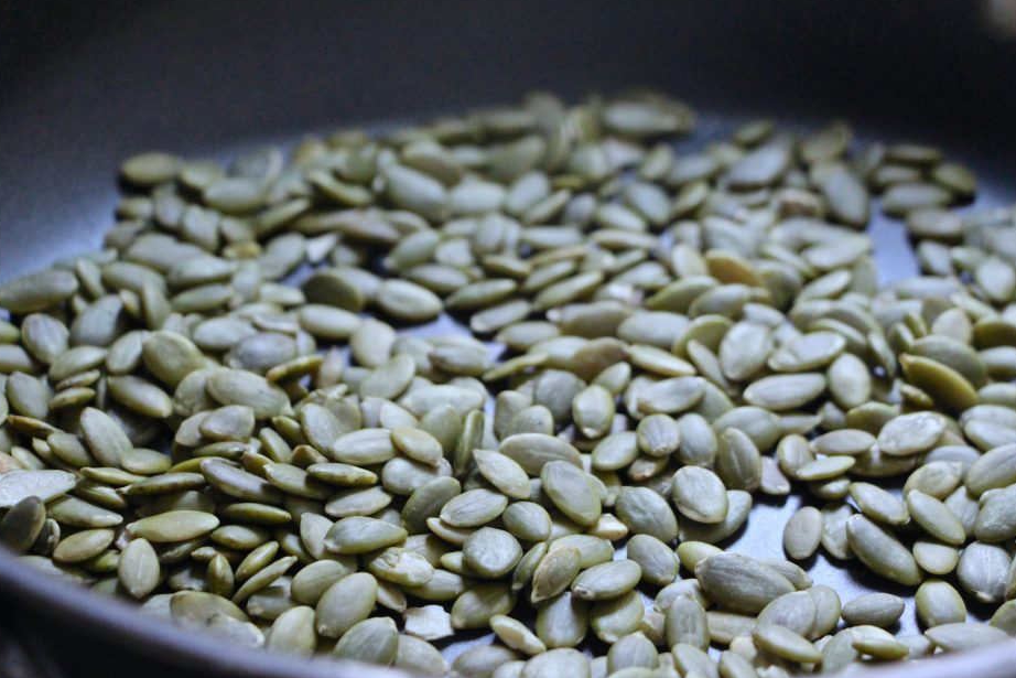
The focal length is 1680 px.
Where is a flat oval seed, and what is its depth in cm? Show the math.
Location: (741, 582)
Opposite edges: (695, 572), (792, 590)
Size in pixels = sqrt((792 - 695)**2 + (590 - 572)**2) = 99 px
Real size ~ 1.3 cm
Distance from the camera = focal length * real size / size in pixels = 1680 * 1.3 / 99 = 22.1 cm
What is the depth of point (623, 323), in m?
0.271
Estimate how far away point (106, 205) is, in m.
0.294
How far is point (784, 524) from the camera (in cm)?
24.5
